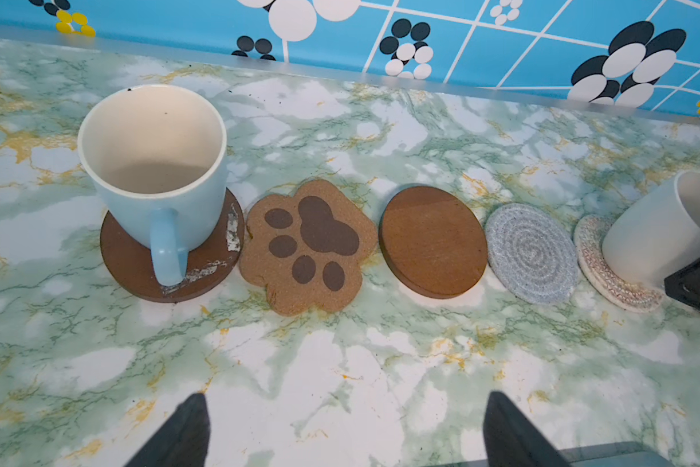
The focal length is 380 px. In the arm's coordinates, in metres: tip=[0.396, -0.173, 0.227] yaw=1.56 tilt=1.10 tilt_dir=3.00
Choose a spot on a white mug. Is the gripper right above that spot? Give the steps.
White mug: pixel (651, 226)
Going straight down, the gripper lands at: (261, 460)
Gap right in the picture ≈ 0.330 m
Gap up in the picture ≈ 0.168 m
Picture right, in the arm's axes = (cos(yaw), sin(yaw)) = (cos(1.56), sin(1.56)) = (0.011, 1.000)
Picture up, in the arm's axes = (-sin(yaw), cos(yaw)) = (-1.000, 0.011)
Move = gap right * picture right + gap up * picture up = 0.330 * (0.011, 1.000) + 0.168 * (-1.000, 0.011) = (-0.164, 0.332) m
Goal = tip + move = (0.396, -0.173) + (-0.164, 0.332) = (0.232, 0.159) m
Distance to move = sqrt((-0.164)^2 + 0.332^2) = 0.370 m
Lined up (within 0.02 m)? 0.370 >= 0.02, so no
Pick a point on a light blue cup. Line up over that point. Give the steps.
Light blue cup: pixel (150, 140)
Going straight down, the gripper lands at: (261, 460)
Gap right in the picture ≈ -0.107 m
Gap up in the picture ≈ 0.180 m
Picture right, in the arm's axes = (cos(yaw), sin(yaw)) = (cos(1.56), sin(1.56)) = (0.011, 1.000)
Picture up, in the arm's axes = (-sin(yaw), cos(yaw)) = (-1.000, 0.011)
Move = gap right * picture right + gap up * picture up = -0.107 * (0.011, 1.000) + 0.180 * (-1.000, 0.011) = (-0.181, -0.105) m
Goal = tip + move = (0.396, -0.173) + (-0.181, -0.105) = (0.215, -0.278) m
Distance to move = sqrt((-0.181)^2 + (-0.105)^2) = 0.209 m
Already lined up (within 0.02 m)? 0.209 >= 0.02, so no
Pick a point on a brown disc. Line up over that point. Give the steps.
Brown disc: pixel (429, 231)
Going straight down, the gripper lands at: (261, 460)
Gap right in the picture ≈ 0.145 m
Gap up in the picture ≈ 0.180 m
Picture right, in the arm's axes = (cos(yaw), sin(yaw)) = (cos(1.56), sin(1.56)) = (0.011, 1.000)
Picture up, in the arm's axes = (-sin(yaw), cos(yaw)) = (-1.000, 0.011)
Move = gap right * picture right + gap up * picture up = 0.145 * (0.011, 1.000) + 0.180 * (-1.000, 0.011) = (-0.178, 0.147) m
Goal = tip + move = (0.396, -0.173) + (-0.178, 0.147) = (0.218, -0.026) m
Distance to move = sqrt((-0.178)^2 + 0.147^2) = 0.231 m
Already lined up (within 0.02 m)? 0.231 >= 0.02, so no
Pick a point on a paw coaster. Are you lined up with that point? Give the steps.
Paw coaster: pixel (311, 242)
Going straight down, the gripper lands at: (261, 460)
Gap right in the picture ≈ 0.028 m
Gap up in the picture ≈ 0.157 m
Picture right, in the arm's axes = (cos(yaw), sin(yaw)) = (cos(1.56), sin(1.56)) = (0.011, 1.000)
Picture up, in the arm's axes = (-sin(yaw), cos(yaw)) = (-1.000, 0.011)
Move = gap right * picture right + gap up * picture up = 0.028 * (0.011, 1.000) + 0.157 * (-1.000, 0.011) = (-0.157, 0.030) m
Goal = tip + move = (0.396, -0.173) + (-0.157, 0.030) = (0.239, -0.143) m
Distance to move = sqrt((-0.157)^2 + 0.030^2) = 0.160 m
Lined up (within 0.02 m)? 0.160 >= 0.02, so no
